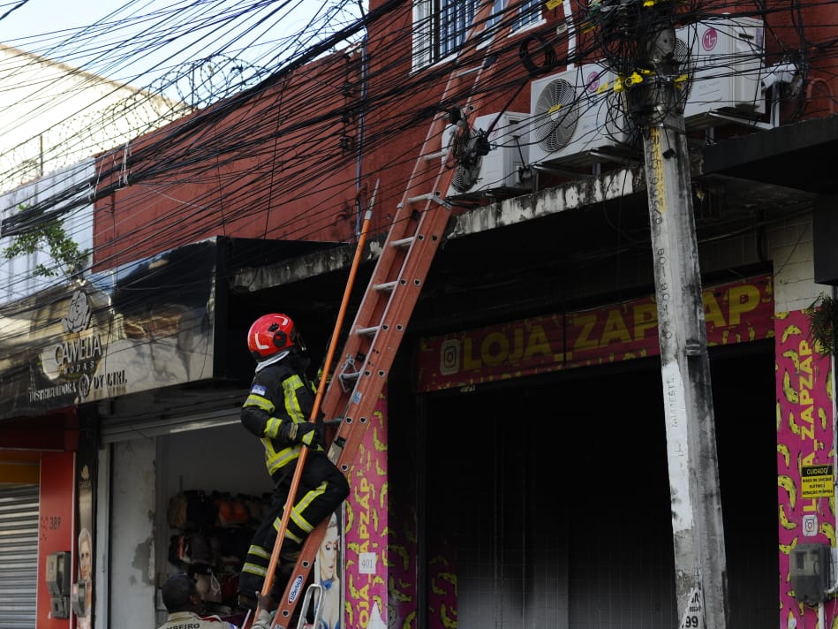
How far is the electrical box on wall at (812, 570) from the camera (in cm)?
843.0
